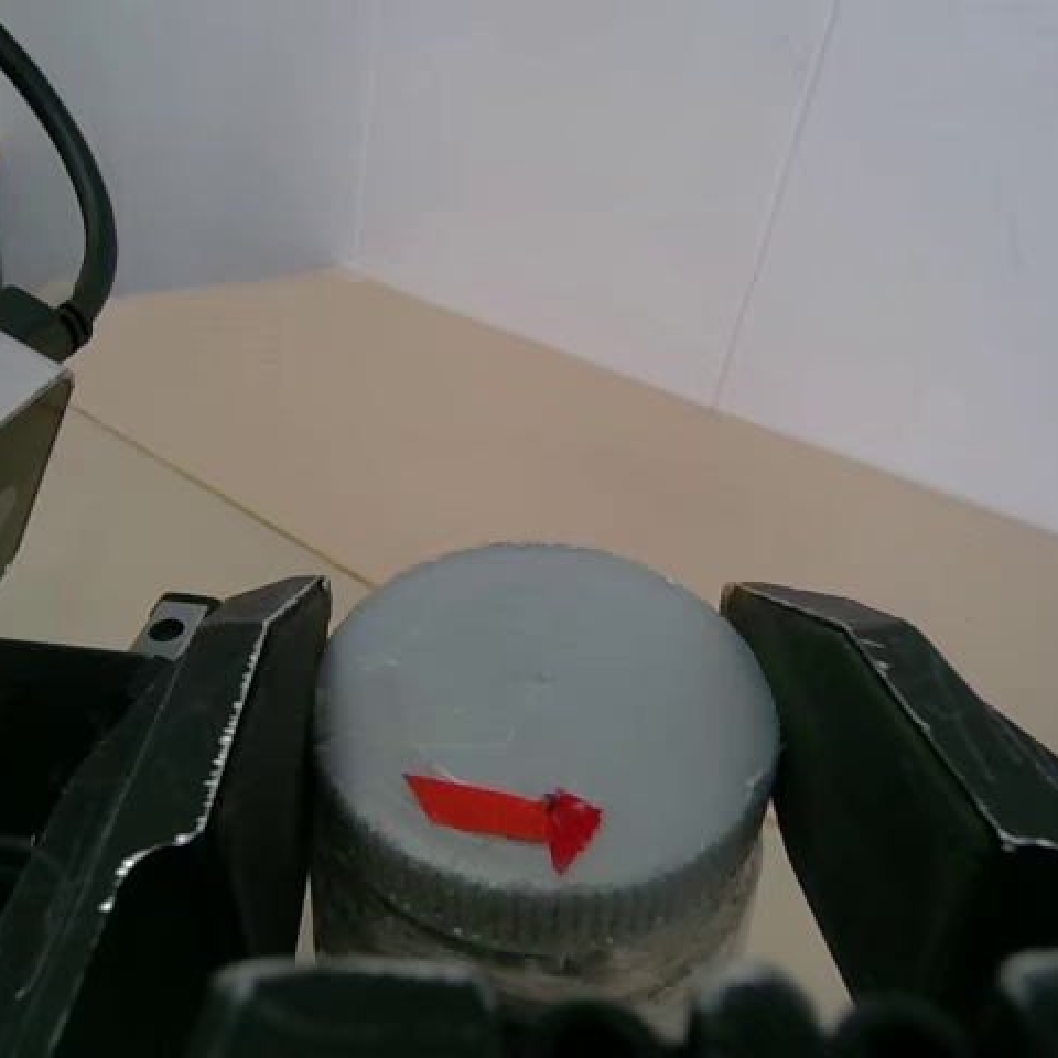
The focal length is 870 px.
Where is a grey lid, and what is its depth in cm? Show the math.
Pixel: (545, 741)
Endpoints: (316, 748), (776, 748)
Apparent size = 776 - 316 = 460 px
True size ≈ 4.3 cm
Depth = focal length × true size / apparent size = 870 × 4.3 / 460 = 8.1 cm
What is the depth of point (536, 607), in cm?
9.3
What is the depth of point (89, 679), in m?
0.130
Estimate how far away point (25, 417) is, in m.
0.106
